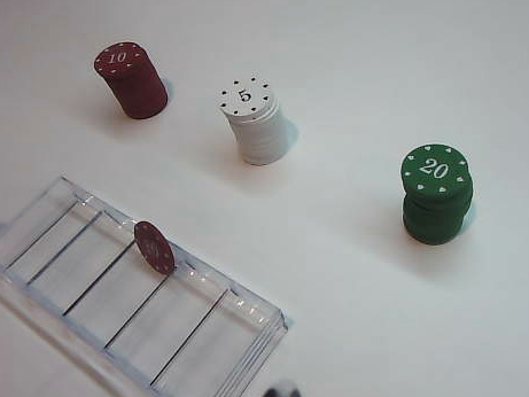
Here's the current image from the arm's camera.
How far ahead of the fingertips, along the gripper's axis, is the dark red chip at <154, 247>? ~7.9 inches
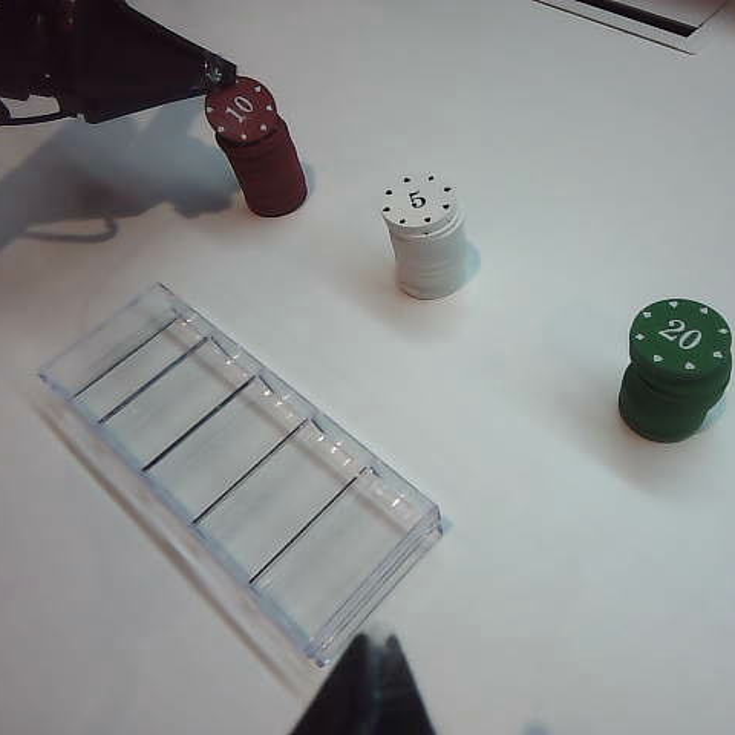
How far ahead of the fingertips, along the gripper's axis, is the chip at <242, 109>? ~13.5 inches
